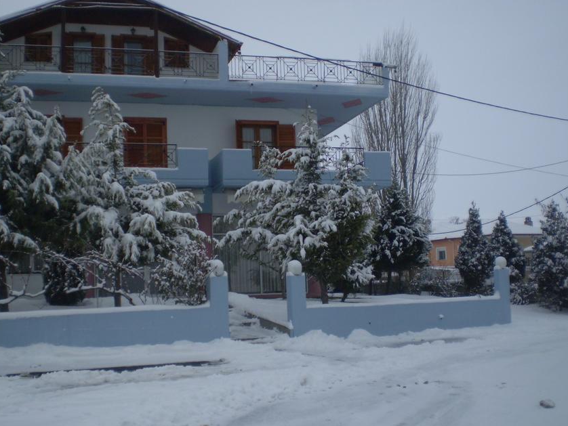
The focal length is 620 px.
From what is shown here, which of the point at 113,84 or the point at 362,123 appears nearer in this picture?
the point at 113,84

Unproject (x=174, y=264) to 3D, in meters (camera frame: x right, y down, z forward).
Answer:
(-2.51, 1.18, 14.14)

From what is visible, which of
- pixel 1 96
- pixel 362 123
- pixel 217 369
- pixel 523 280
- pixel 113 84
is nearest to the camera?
pixel 217 369

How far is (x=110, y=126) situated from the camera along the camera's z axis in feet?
52.1

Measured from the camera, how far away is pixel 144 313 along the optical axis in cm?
1302

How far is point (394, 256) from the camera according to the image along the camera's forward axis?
24443 mm

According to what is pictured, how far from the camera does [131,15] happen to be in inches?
876

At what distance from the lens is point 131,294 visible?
1690 centimetres

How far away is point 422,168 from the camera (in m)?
30.1

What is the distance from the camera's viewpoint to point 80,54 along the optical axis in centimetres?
2192

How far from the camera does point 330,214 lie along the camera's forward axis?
15820mm

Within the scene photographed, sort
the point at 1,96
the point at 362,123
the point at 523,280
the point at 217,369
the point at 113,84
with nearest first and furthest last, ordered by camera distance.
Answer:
the point at 217,369, the point at 1,96, the point at 113,84, the point at 523,280, the point at 362,123

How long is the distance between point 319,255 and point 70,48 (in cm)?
1123

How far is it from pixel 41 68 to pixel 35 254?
9916 mm

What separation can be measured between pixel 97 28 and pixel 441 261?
38.2 metres

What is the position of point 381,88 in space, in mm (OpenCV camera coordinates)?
(3473, -4455, 22238)

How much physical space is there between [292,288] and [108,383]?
5.41 m

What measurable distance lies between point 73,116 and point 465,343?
14.9m

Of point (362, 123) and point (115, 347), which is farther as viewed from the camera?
point (362, 123)

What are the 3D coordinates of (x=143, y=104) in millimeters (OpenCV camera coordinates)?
(-5005, -3858, 21996)

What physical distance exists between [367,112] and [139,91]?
12.7 meters

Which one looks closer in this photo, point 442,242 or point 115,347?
point 115,347

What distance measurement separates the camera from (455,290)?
24729 millimetres
